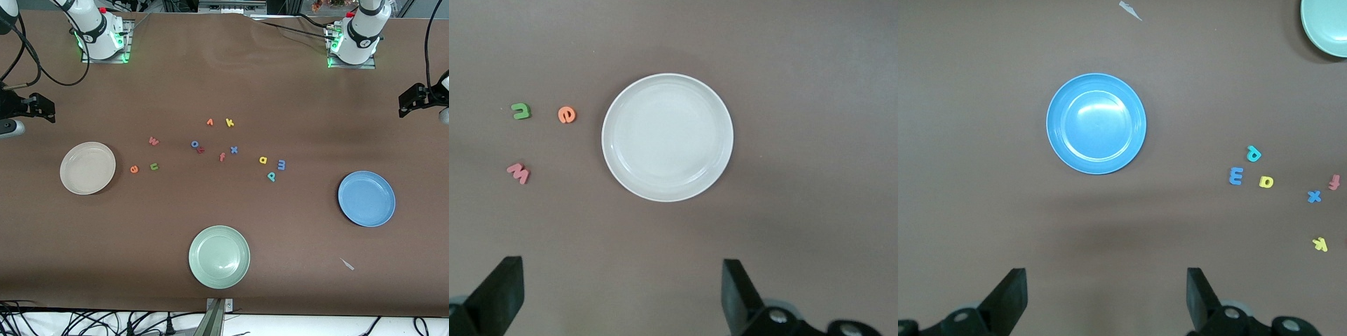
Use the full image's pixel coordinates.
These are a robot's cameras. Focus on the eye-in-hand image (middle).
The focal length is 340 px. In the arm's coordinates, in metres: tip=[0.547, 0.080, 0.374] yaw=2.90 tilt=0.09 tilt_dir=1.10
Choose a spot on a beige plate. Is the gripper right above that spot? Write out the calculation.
Beige plate: pixel (668, 137)
Spot straight below the gripper: (643, 133)
Offset right in the picture: about 0.039 m
Offset up in the picture: about -0.007 m
Picture right, in the arm's axes = (cos(yaw), sin(yaw)) = (cos(2.90), sin(2.90)) = (-0.971, 0.239)
Picture up, in the arm's axes = (-sin(yaw), cos(yaw)) = (-0.239, -0.971)
Move = offset right * picture right + offset up * picture up = 0.039 * (-0.971, 0.239) + (-0.007) * (-0.239, -0.971) = (-0.036, 0.016) m
Goal = tip + move = (0.547, 0.080) + (-0.036, 0.016) = (0.511, 0.096) m
Distance to move = sqrt((-0.036)^2 + 0.016^2) = 0.039 m
Lined up (within 0.02 m)? 0.039 >= 0.02, so no
